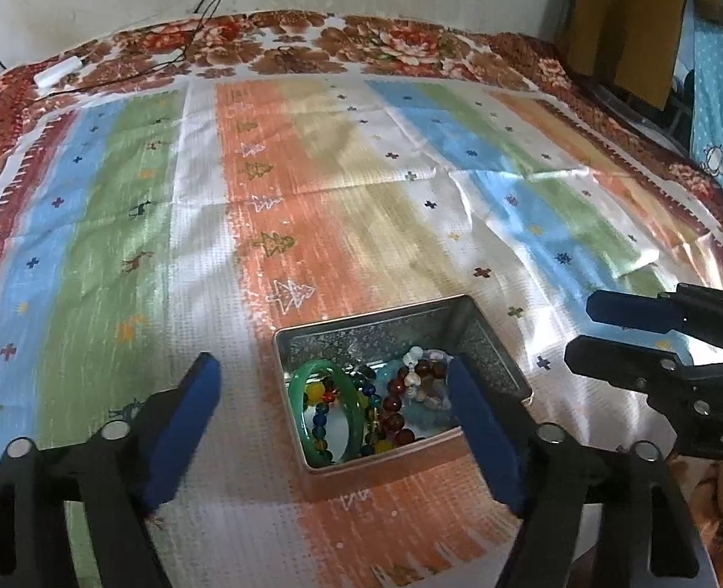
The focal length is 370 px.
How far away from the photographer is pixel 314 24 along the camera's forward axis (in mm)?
810

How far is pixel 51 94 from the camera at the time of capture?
1.729 ft

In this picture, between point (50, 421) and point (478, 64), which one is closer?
point (50, 421)

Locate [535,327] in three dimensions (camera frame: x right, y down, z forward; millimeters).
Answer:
(162, 33, 315)

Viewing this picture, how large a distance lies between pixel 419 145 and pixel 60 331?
517mm

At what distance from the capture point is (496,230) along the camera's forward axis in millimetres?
414

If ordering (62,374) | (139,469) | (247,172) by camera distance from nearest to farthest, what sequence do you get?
(139,469) → (62,374) → (247,172)

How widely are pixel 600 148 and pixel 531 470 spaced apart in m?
0.946

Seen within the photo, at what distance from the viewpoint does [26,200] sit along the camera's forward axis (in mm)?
329

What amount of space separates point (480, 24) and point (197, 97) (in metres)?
1.038

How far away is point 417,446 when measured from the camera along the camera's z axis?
0.175 meters

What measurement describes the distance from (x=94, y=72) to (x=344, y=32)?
26.62 inches

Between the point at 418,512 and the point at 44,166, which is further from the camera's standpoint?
the point at 44,166

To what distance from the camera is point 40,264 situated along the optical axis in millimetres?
275

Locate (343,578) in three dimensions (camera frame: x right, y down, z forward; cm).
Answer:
(-0.6, 16.4, 16.5)

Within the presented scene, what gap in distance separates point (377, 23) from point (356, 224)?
857 millimetres

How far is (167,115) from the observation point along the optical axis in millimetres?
498

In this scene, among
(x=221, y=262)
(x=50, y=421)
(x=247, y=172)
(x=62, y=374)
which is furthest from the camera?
(x=247, y=172)

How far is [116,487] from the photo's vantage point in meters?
0.053

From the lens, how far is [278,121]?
20.45 inches

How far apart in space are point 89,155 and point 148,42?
0.560m

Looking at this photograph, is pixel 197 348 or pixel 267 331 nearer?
pixel 197 348

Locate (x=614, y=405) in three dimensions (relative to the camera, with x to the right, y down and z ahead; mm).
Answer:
(225, 102, 258)
